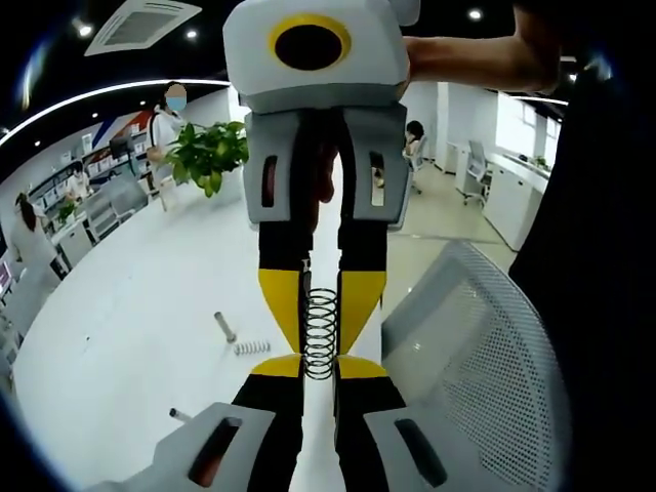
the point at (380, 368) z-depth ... 8.5 centimetres.
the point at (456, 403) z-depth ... 17.7 centimetres.
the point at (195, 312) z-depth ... 33.1 centimetres.
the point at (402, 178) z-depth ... 9.2 centimetres.
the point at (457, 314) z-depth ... 20.5 centimetres.
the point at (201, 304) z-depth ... 34.5 centimetres.
